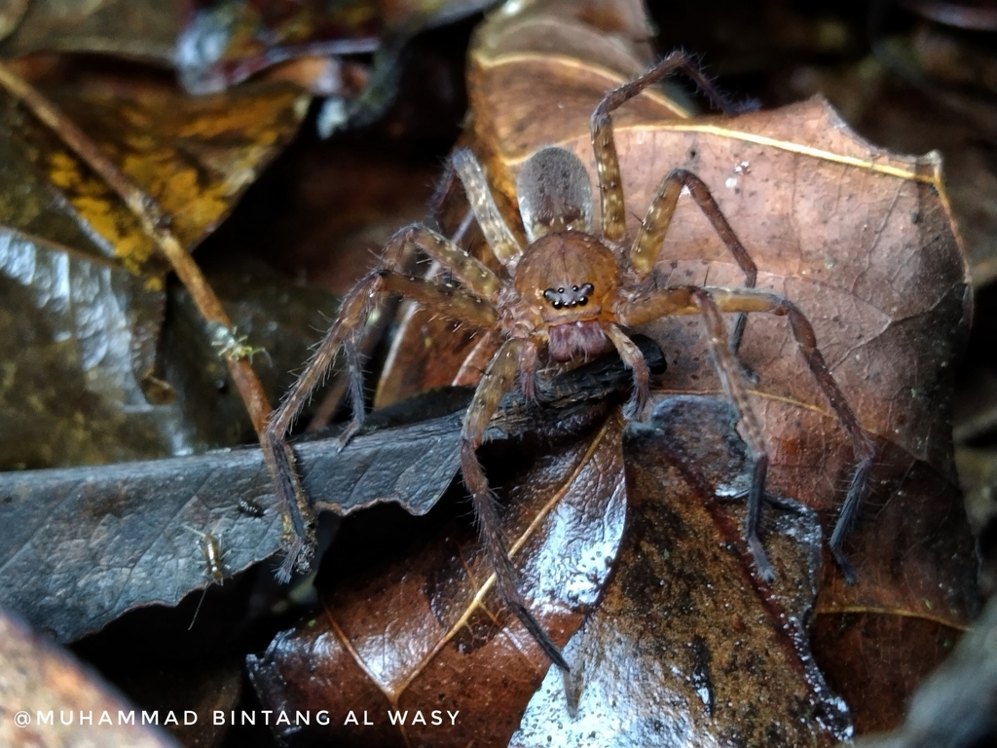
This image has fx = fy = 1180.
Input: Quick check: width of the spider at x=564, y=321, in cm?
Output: 4.9 cm
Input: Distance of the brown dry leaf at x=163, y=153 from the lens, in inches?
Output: 4.9 in
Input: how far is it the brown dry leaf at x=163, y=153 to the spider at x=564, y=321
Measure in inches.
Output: 1.8 in
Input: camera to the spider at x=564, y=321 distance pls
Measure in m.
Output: 0.114 m
